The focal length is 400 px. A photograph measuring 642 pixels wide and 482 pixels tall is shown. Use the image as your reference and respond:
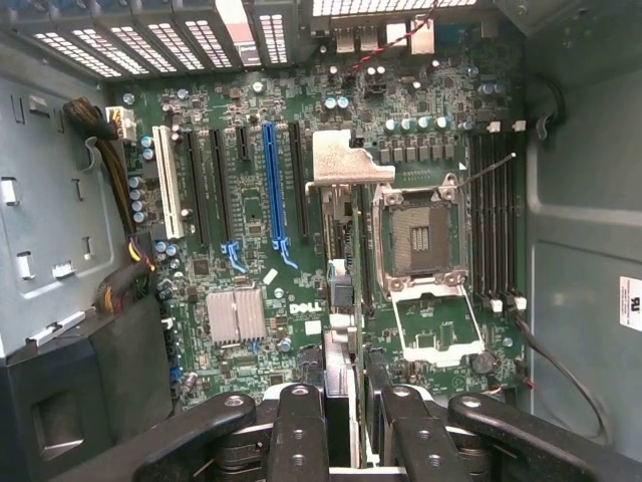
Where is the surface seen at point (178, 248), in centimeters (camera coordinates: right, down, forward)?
(-11.5, 0.2, 31.9)

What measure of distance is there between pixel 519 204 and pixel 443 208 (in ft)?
0.213

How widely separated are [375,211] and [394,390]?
0.730ft

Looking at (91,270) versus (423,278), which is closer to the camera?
(91,270)

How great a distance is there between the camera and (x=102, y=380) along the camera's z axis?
0.715 ft

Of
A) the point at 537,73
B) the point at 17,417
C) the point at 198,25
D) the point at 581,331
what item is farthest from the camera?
the point at 537,73

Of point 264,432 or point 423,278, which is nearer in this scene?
point 264,432

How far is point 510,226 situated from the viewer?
328mm

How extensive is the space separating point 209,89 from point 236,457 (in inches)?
10.99

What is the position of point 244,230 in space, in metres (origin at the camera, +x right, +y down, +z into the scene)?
(-0.061, -0.013, 0.321)

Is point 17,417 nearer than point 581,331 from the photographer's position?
Yes

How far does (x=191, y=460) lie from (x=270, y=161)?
25.0cm

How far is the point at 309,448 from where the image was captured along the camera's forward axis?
0.079m

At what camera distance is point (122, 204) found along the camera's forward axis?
0.304m

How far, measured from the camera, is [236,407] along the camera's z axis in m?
0.098

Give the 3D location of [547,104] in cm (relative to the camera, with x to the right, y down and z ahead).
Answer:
(17.1, -10.6, 29.4)

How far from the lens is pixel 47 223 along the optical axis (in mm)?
223

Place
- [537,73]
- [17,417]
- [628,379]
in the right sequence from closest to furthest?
[17,417] < [628,379] < [537,73]

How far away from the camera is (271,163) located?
310 mm

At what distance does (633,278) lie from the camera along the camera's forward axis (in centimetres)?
22.8

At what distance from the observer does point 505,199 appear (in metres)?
0.326

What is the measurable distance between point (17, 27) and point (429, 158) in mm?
274

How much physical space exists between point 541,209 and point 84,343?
0.331 m
